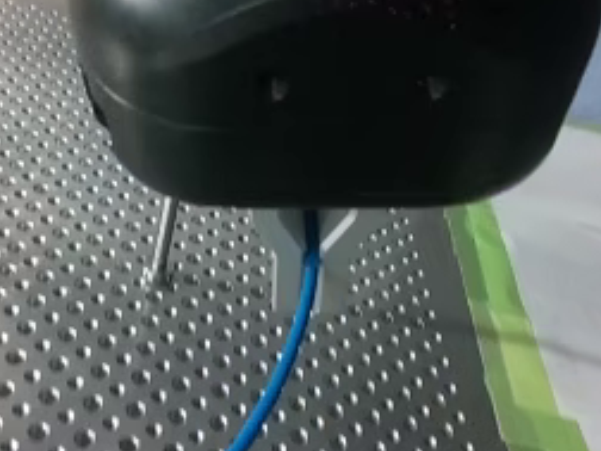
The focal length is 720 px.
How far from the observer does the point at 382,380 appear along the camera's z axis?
39.5 centimetres

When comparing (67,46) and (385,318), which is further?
(67,46)

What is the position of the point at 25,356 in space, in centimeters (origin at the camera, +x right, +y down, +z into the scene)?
(-13.3, 6.3, 34.0)

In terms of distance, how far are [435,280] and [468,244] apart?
6.3cm

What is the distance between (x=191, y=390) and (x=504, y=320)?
0.725 feet

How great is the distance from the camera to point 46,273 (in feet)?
1.277

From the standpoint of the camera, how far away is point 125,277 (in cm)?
40.2

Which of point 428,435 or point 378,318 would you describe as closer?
point 428,435

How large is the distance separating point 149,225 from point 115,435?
0.161 m

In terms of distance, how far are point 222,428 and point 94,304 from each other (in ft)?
0.323

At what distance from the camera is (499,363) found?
0.437 m

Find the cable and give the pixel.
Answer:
(282,366)

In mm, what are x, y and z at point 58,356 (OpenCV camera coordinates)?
(-118, 64, 345)

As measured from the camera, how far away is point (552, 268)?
0.551 metres

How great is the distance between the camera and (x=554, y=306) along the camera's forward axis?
51.0cm

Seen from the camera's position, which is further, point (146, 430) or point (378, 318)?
point (378, 318)

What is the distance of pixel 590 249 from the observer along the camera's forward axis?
599 mm

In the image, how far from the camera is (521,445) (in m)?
0.388
